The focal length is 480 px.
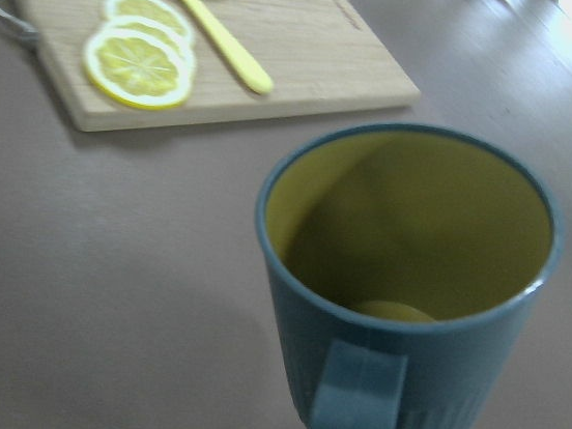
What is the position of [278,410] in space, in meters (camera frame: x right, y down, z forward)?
(-0.004, 0.096, 0.235)

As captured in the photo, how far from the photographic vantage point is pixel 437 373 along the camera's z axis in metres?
0.109

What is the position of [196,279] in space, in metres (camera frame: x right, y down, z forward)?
(-0.047, 0.034, 0.253)

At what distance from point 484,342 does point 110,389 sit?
160 millimetres

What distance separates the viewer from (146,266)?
0.799 feet

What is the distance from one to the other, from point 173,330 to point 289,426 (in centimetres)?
7.3

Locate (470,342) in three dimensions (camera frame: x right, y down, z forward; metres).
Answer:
(0.041, 0.028, 0.104)

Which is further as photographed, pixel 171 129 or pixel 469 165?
pixel 171 129

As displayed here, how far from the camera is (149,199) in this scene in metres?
0.267

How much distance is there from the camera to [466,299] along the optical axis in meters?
0.161

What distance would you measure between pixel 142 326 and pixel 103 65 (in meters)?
0.150

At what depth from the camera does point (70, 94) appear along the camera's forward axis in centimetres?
26.8

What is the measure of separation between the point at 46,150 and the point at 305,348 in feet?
0.637

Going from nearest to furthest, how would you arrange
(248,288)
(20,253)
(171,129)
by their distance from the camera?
(20,253)
(248,288)
(171,129)

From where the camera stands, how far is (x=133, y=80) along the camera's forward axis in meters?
0.282

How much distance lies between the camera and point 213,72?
13.08 inches

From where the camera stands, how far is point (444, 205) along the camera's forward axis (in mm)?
158

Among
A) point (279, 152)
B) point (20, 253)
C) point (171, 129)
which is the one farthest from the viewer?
point (279, 152)

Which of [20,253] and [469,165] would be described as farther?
[20,253]

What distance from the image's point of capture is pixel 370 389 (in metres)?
0.095

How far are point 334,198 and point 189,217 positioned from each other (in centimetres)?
13.2

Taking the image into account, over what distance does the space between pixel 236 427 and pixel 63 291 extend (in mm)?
99
